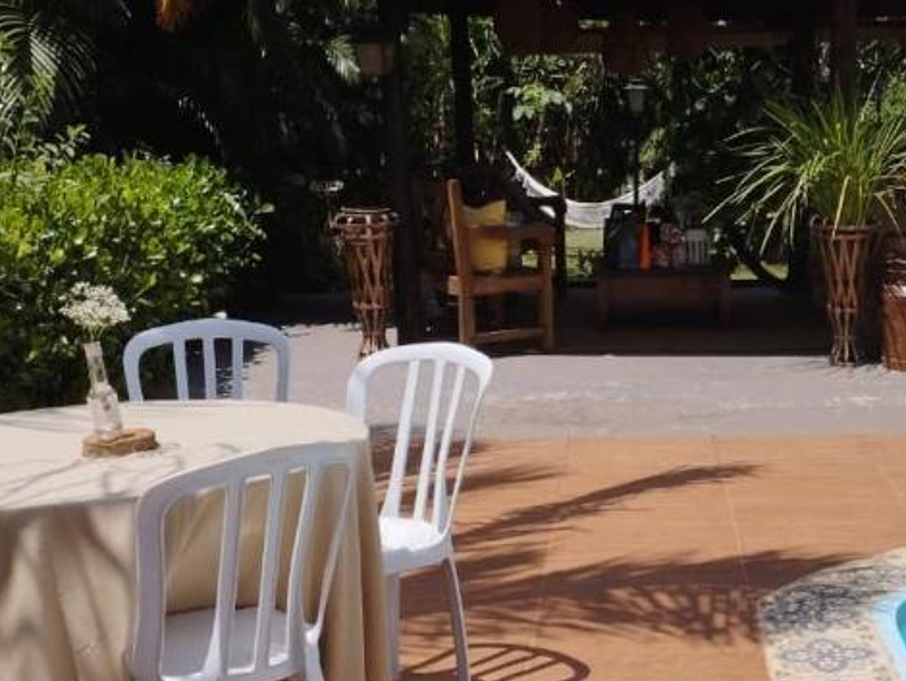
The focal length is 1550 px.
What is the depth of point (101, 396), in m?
4.04
